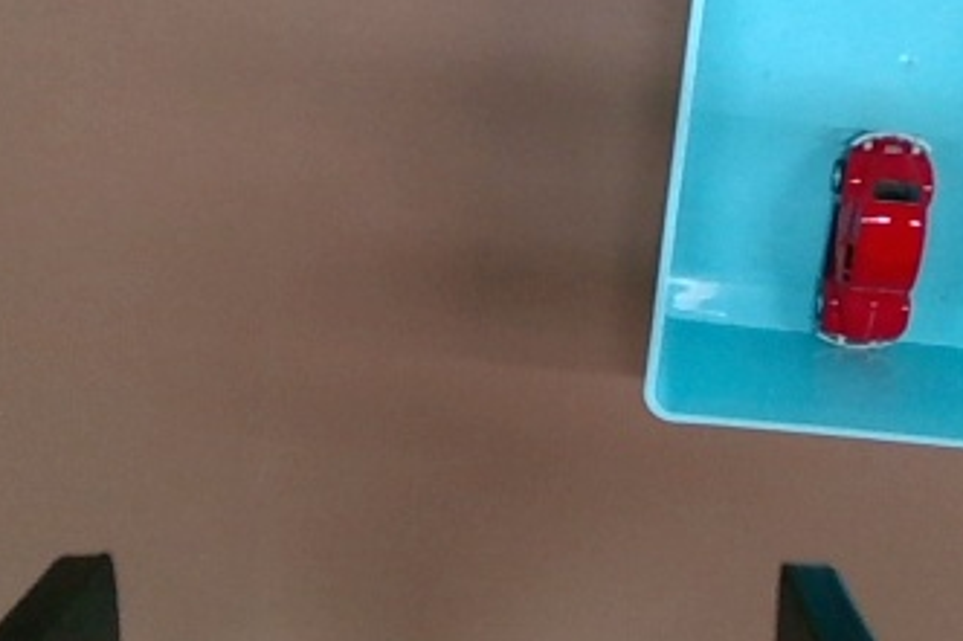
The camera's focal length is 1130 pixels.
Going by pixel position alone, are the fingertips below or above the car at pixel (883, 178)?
In the frame, the fingertips are below the car at pixel (883, 178).
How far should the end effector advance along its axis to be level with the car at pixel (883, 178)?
Around 38.6 centimeters to go.
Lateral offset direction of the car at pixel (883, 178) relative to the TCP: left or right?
Looks like right.
